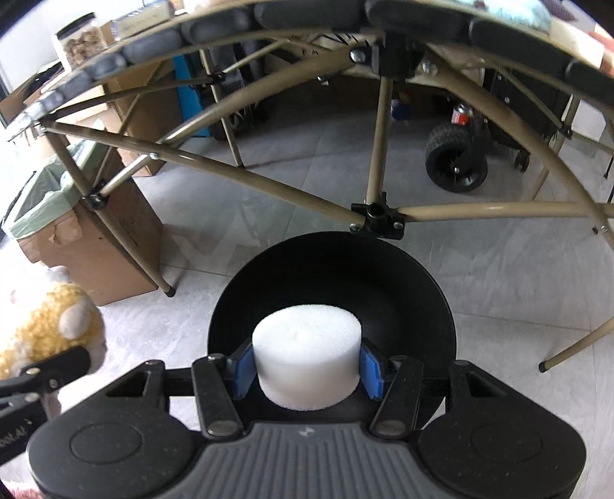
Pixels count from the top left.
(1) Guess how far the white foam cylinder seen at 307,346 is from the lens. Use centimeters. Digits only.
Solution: 11.8
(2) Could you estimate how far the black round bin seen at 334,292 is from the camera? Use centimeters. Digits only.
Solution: 33.7
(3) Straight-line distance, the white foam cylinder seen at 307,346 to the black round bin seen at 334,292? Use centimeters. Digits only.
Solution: 22.1
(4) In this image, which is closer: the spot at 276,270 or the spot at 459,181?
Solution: spot at 276,270
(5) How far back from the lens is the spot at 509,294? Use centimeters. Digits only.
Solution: 51.3
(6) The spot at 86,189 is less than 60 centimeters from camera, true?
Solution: Yes.
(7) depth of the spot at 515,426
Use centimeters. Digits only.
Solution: 4.8
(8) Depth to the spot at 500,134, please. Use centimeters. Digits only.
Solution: 63.4
